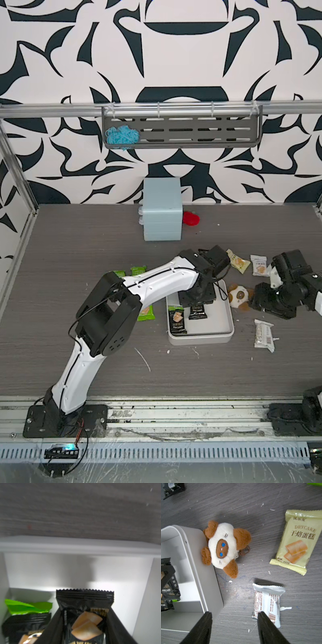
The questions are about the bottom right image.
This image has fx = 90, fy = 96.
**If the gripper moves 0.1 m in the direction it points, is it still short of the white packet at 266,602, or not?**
No

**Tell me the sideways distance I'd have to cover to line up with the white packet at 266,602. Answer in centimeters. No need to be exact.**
5 to the right

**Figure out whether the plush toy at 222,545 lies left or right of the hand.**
left

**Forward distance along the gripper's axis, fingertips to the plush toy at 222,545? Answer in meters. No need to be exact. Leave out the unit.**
0.08

